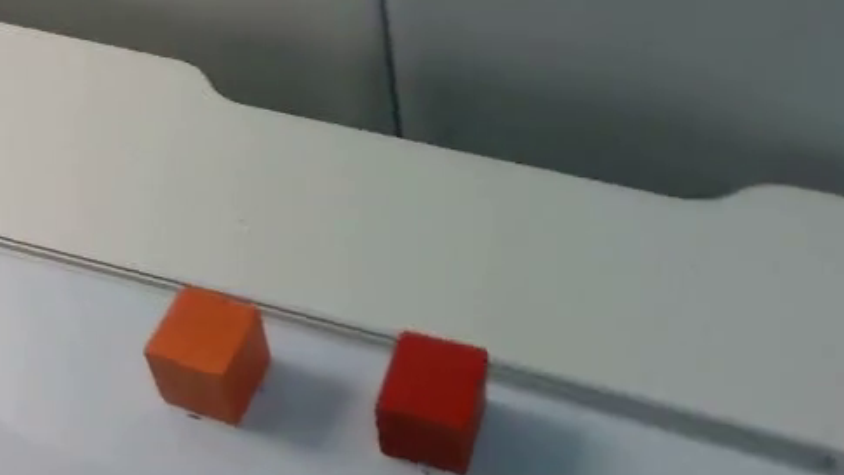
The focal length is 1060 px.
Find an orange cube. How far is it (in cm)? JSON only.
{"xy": [209, 348], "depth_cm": 56.6}
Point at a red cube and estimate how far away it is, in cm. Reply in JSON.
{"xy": [434, 390], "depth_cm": 53.7}
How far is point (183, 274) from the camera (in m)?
0.674
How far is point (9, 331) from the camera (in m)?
0.653
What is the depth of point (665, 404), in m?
0.580
